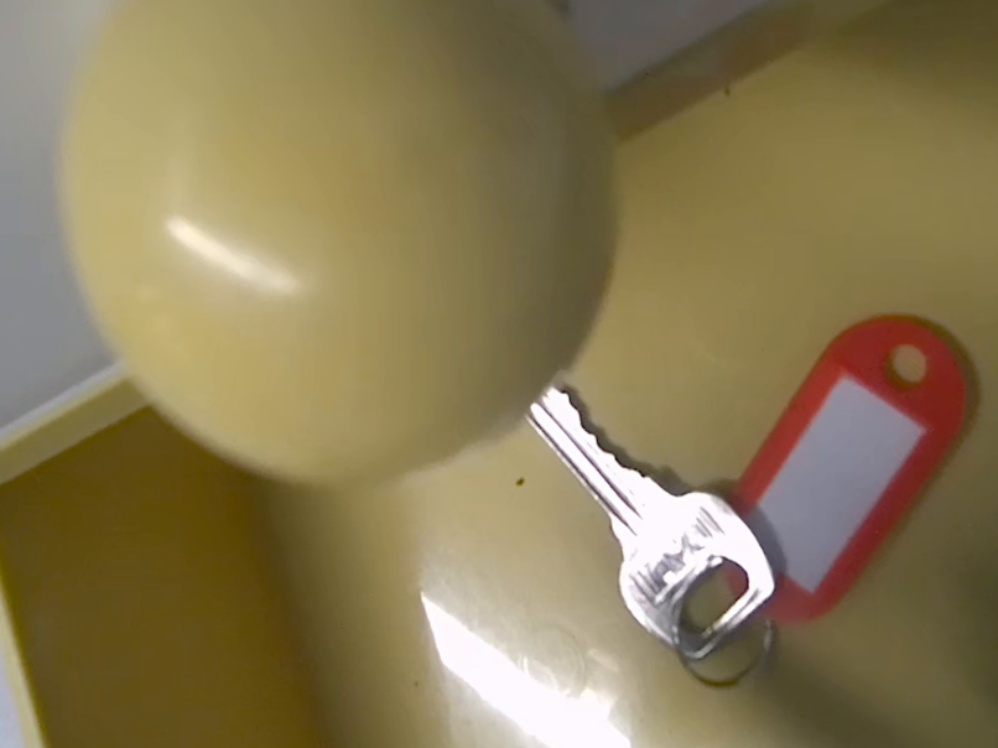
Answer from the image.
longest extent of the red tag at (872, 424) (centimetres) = 4.1
